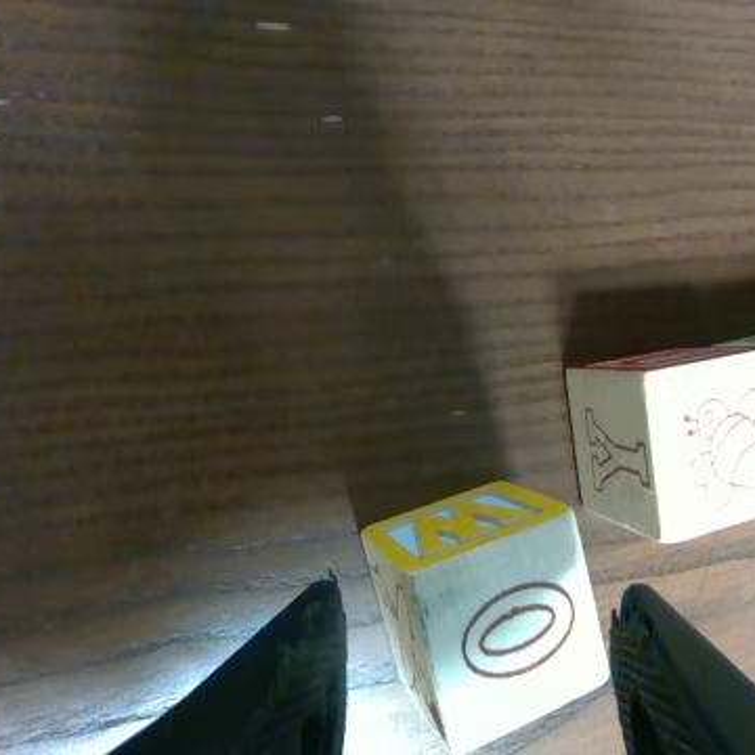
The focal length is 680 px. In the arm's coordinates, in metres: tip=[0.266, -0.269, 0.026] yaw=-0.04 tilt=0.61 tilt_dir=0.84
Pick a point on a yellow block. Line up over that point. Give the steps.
Yellow block: at (456, 525)
Where the gripper would land: (395, 557)
Gap right in the picture ≈ 0.004 m
Gap up in the picture ≈ 0.010 m
Picture right, in the arm's axes = (cos(yaw), sin(yaw)) = (cos(-0.04), sin(-0.04)) = (0.999, -0.040)
Picture up, in the arm's axes = (-sin(yaw), cos(yaw)) = (0.040, 0.999)
Move = gap right × picture right + gap up × picture up = 0.004 × (0.999, -0.040) + 0.010 × (0.040, 0.999) = (0.004, 0.010) m
Target = tip + move = (0.266, -0.269) + (0.004, 0.010) = (0.270, -0.259) m
Distance to move = √(0.004² + 0.010²) = 0.011 m
Lined up before moving (within 0.02 m)? 0.011 < 0.02, so yes
